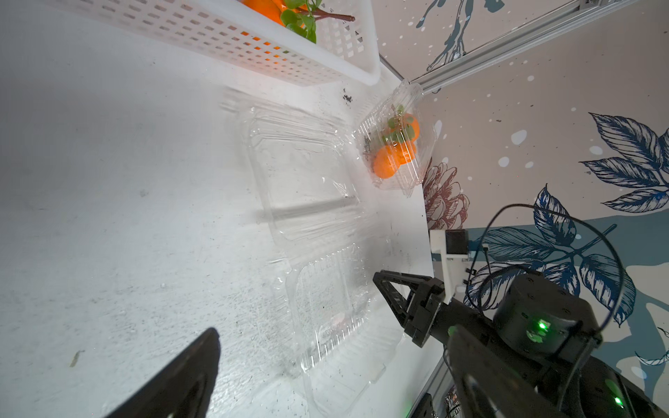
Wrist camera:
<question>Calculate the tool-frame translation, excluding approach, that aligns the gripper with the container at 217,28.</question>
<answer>Move 8.9cm left and 11.9cm up.</answer>
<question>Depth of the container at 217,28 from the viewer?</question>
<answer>Looks like 18.0cm.</answer>
